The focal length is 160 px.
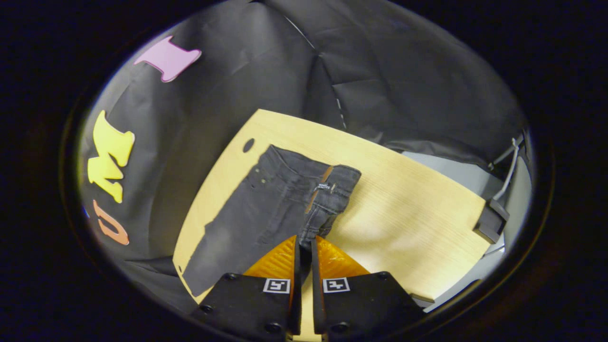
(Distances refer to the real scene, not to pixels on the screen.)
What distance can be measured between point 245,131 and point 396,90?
68.5cm

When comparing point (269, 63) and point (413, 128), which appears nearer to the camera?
point (269, 63)

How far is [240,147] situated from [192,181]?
28.4 centimetres

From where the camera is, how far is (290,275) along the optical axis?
7.4 cm

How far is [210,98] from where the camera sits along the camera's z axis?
1.282 feet

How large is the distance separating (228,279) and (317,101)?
2.589ft

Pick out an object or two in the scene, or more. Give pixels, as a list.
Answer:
- waist [332, 187]
- tabletop [403, 213]
- dark jeans [266, 204]

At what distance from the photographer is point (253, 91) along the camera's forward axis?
0.488 m

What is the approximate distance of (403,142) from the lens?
0.772 metres

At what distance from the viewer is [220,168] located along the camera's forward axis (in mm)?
498

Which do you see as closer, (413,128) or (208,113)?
(208,113)

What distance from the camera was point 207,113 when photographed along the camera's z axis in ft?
1.369

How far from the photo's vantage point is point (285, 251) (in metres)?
0.108

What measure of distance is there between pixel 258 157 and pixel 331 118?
0.618m

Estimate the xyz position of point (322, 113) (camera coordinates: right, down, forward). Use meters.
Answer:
(0.096, -0.371, 0.760)

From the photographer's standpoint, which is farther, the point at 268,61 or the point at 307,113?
the point at 307,113

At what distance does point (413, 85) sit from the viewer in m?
0.416

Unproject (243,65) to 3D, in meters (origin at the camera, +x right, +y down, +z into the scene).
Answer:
(-0.224, -0.455, 0.388)
